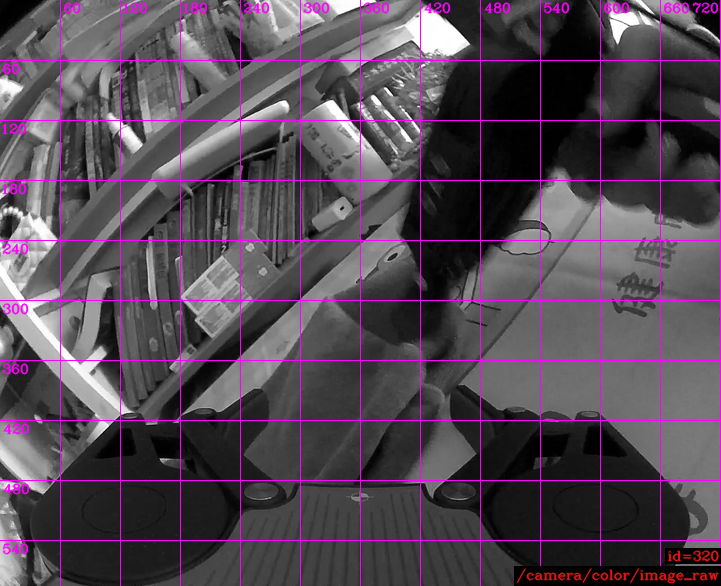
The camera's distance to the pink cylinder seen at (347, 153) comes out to 46.2 centimetres.
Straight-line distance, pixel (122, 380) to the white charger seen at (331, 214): 48.3 centimetres.
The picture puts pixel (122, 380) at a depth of 50.2 centimetres.
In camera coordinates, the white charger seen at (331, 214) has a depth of 48.8 centimetres.
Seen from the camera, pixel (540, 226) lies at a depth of 22.6 centimetres.
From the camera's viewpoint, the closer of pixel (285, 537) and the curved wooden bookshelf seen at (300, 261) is pixel (285, 537).
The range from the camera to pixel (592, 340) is 13.2 centimetres.
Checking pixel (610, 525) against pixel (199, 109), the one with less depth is pixel (610, 525).
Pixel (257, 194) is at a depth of 51.2 centimetres.
